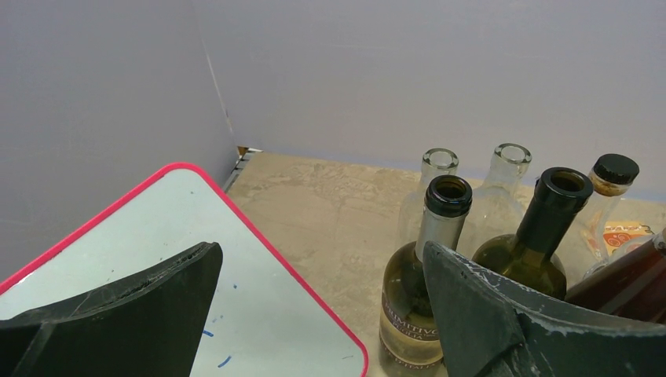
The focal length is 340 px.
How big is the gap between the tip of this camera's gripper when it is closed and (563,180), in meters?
0.17

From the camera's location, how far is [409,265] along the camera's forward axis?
0.28 m

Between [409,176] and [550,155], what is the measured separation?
0.24 metres

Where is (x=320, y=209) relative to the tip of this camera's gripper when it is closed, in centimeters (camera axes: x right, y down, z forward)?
(-2.3, 0.6, 45.1)

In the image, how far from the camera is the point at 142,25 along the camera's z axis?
469 millimetres

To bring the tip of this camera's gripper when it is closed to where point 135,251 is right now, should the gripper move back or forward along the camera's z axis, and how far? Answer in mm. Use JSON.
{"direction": "forward", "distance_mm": 115}

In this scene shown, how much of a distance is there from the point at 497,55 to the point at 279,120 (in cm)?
39.7

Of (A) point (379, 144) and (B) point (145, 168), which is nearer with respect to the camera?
(B) point (145, 168)

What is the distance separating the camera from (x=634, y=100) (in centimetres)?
47.4

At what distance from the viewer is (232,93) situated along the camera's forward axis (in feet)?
2.16

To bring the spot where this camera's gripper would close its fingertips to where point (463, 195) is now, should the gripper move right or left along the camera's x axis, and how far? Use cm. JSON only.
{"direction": "right", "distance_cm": 8.5}

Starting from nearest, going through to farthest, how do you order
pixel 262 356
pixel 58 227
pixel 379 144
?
1. pixel 262 356
2. pixel 58 227
3. pixel 379 144

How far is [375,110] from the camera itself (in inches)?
23.47

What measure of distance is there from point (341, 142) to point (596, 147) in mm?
429

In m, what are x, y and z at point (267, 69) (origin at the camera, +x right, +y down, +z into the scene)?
(-0.126, -0.219, 0.601)

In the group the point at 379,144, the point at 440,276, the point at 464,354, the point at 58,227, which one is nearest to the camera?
the point at 464,354

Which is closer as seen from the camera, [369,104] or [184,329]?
[184,329]

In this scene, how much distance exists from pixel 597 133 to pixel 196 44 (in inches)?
26.50

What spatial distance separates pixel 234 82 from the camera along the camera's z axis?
64.0 centimetres

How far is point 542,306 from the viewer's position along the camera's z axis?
7.5 cm

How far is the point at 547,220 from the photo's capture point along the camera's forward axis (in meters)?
0.22

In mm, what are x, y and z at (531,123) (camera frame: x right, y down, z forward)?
(309, -109, 535)

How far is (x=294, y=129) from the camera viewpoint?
67.7 cm

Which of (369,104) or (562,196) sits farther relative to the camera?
(369,104)

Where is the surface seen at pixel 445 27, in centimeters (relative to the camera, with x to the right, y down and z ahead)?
(15.2, -23.3, 47.3)

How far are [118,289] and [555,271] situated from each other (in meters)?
0.28

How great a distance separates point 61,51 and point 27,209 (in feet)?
0.59
